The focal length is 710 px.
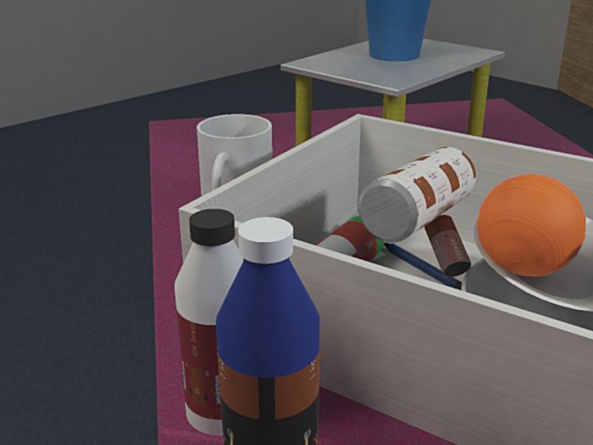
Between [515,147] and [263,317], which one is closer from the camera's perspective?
[263,317]

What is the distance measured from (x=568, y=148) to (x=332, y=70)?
0.406 m

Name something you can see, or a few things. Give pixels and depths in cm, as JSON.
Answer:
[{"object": "can", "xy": [416, 193], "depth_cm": 56.4}, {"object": "bottle", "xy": [268, 344], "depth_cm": 38.9}, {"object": "battery", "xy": [447, 246], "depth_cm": 61.5}]

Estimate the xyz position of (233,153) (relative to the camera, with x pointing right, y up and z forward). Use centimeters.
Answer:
(-6.8, 7.5, 76.6)

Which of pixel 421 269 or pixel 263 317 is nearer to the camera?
pixel 263 317

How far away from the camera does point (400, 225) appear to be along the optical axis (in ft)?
1.862

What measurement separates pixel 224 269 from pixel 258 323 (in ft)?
0.289

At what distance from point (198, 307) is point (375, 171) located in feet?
1.289

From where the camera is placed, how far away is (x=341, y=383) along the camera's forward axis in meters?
0.553

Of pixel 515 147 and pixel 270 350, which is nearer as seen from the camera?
pixel 270 350

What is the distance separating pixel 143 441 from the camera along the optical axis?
1540 millimetres

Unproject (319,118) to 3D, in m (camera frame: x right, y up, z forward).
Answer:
(0.038, 0.171, 1.174)

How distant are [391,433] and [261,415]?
0.148m

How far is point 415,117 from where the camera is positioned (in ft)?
3.857

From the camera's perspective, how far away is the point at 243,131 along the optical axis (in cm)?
83.9

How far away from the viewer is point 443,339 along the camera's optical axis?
1.583 feet

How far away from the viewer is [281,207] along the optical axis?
703 mm

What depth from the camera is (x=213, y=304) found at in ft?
1.535
